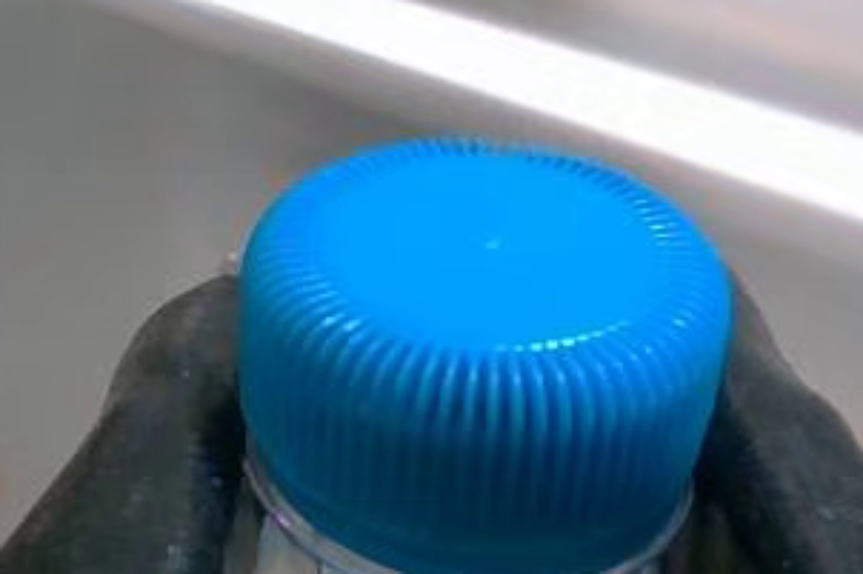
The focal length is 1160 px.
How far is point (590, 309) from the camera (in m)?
0.066
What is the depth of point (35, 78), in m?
0.254
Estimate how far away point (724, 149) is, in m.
0.164
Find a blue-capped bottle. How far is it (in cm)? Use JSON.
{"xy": [484, 329], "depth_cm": 6.4}
